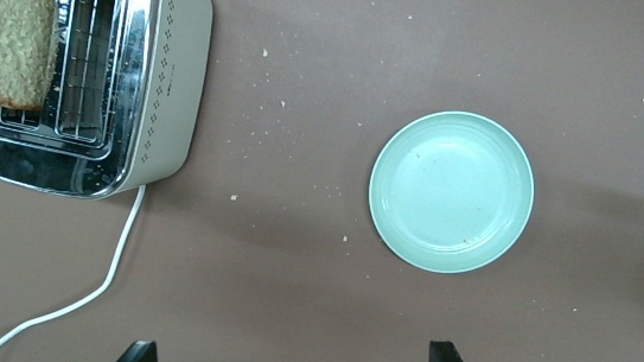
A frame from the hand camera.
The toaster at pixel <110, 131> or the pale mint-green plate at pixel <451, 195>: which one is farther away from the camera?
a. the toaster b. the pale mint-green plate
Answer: b. the pale mint-green plate
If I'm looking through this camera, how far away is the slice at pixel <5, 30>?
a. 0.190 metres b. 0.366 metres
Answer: b. 0.366 metres
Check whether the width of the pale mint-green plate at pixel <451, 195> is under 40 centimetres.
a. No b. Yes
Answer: b. Yes
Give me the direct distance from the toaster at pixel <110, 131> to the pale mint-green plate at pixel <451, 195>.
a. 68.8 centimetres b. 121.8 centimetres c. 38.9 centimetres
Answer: c. 38.9 centimetres
